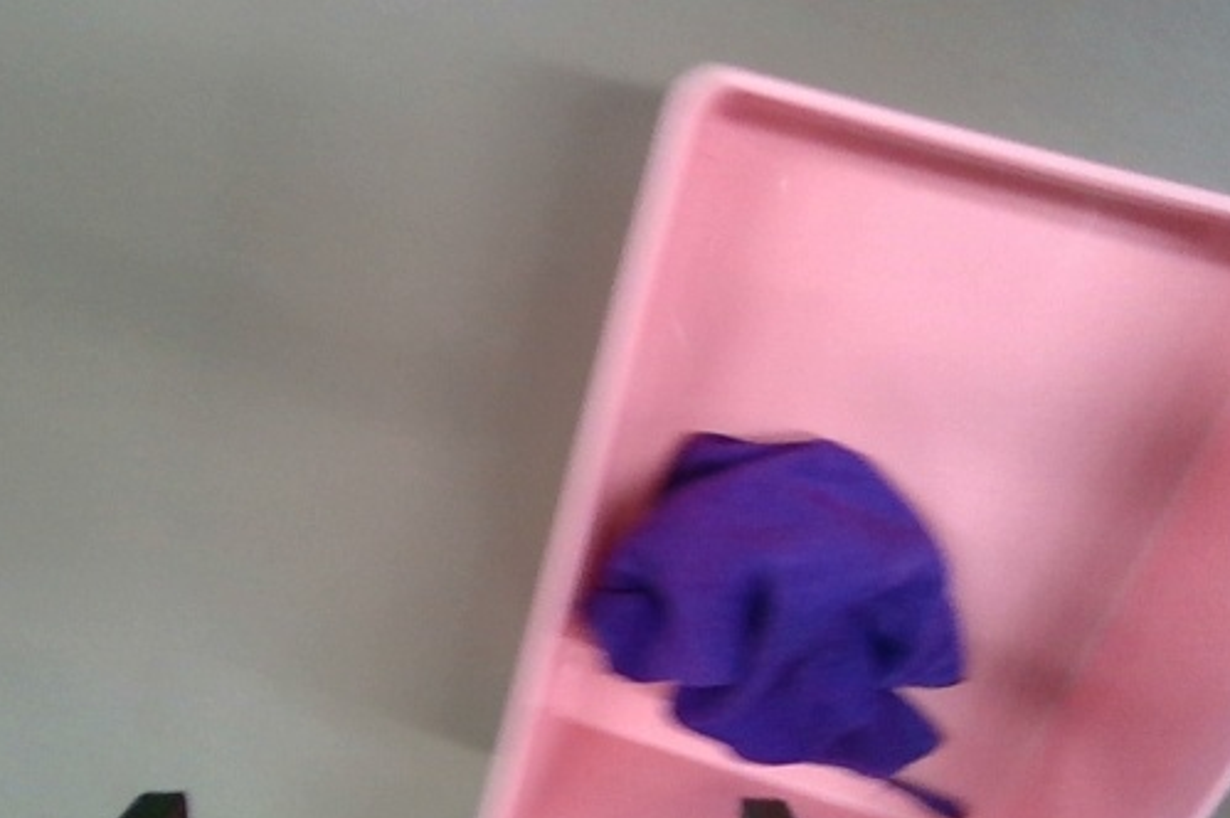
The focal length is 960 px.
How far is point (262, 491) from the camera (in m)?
0.47
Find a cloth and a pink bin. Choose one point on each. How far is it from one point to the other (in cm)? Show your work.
Cloth: at (782, 602), depth ≈ 36.1 cm
Pink bin: at (1186, 373), depth ≈ 36.4 cm
Offset in the image plane ≈ 18.0 cm
Depth offset = 36.4 - 36.1 = 0.3 cm
Distance = √(offset in the image plane² + depth offset²) = √(18.0² + 0.3²) = 18.0 cm
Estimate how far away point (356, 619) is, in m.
0.49
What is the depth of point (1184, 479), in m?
0.38
